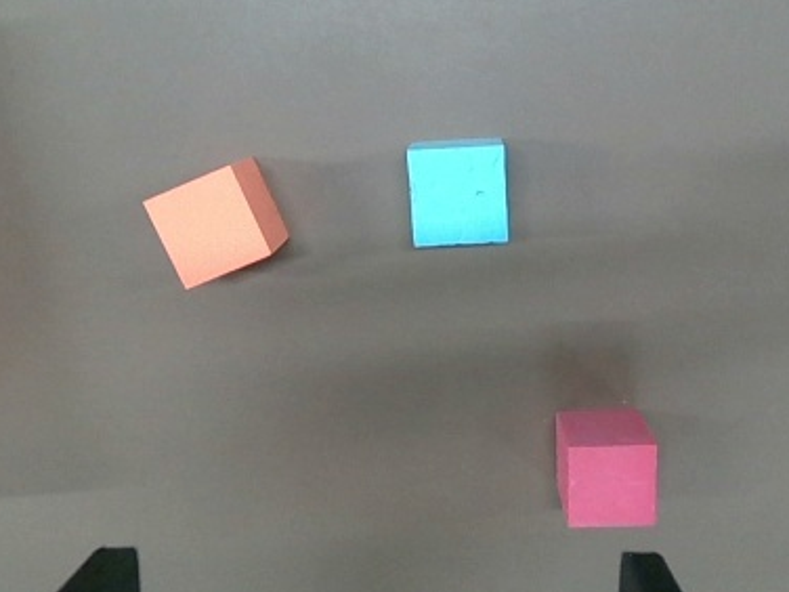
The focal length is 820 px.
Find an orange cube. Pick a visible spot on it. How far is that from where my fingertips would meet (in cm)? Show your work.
Where the fingertips would meet: pixel (383, 570), depth ~ 16.4 cm
Orange cube: pixel (221, 223), depth ~ 49.5 cm
Forward = object depth - fingertip depth = 49.5 - 16.4 = 33.1 cm
Right of the fingertips ~ -12.0 cm
Down from the fingertips ~ -8.6 cm
Distance = sqrt(forward**2 + right**2 + down**2) = sqrt(33.1**2 + (-12.0)**2 + (-8.6)**2) = 36.2 cm
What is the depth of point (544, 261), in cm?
56.2
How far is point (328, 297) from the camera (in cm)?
56.9
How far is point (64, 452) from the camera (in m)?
0.60
